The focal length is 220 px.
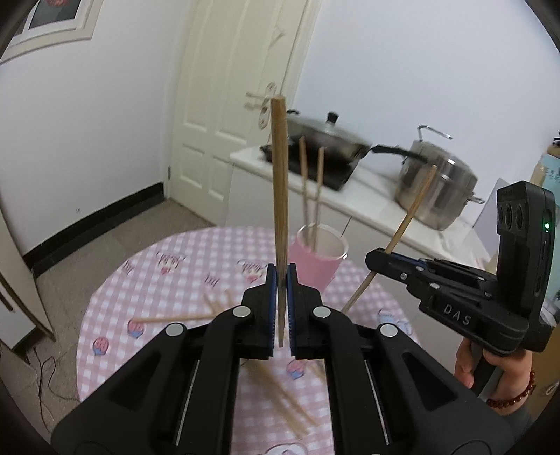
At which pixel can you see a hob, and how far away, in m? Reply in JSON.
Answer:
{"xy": [334, 176], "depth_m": 0.585}

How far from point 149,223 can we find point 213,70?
3.674 ft

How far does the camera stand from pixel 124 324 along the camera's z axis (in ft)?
0.709

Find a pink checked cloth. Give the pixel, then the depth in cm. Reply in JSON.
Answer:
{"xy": [147, 291], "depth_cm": 27.6}

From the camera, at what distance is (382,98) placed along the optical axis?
2.505ft

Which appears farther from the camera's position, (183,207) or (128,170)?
(183,207)

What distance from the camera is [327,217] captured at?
57.0 centimetres

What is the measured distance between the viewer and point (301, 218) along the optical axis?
60.3 centimetres

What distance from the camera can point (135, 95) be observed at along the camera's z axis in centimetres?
102.1

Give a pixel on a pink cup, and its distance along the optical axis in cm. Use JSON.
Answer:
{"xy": [320, 263], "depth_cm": 29.2}

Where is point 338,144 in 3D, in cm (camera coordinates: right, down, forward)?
(16.6, -21.0, 59.6)

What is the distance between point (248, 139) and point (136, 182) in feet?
3.241

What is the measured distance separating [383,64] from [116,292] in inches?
44.48

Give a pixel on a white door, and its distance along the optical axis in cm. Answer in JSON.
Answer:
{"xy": [231, 98], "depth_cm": 107.5}

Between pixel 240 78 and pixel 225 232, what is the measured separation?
38.10 inches

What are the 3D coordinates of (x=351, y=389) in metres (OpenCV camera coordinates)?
(0.019, 0.047, 0.042)

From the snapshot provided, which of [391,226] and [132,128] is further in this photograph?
[132,128]

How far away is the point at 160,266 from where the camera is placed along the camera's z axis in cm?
32.4

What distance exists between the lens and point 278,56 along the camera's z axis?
2.831 ft

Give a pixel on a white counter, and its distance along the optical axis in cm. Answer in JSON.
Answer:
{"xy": [371, 200], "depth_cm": 62.7}

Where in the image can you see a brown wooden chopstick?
(280,182)

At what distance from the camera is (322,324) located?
72 millimetres

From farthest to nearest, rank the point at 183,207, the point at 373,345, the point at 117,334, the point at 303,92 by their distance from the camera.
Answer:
1. the point at 183,207
2. the point at 303,92
3. the point at 117,334
4. the point at 373,345
